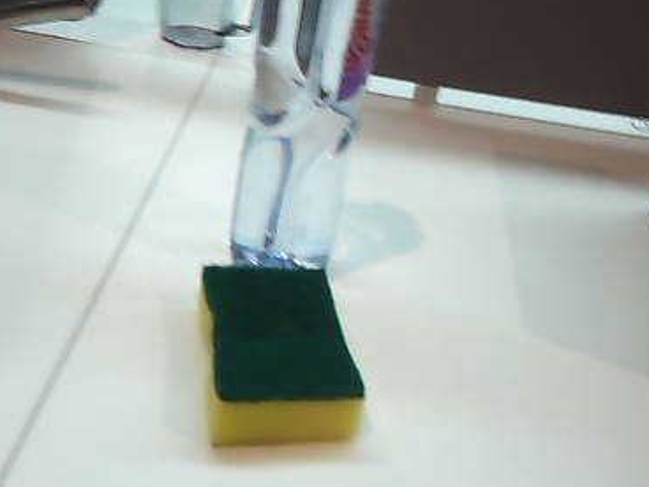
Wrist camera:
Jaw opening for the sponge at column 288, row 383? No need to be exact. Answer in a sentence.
To fit around the sponge at column 288, row 383, the fingers should spread 7 cm.
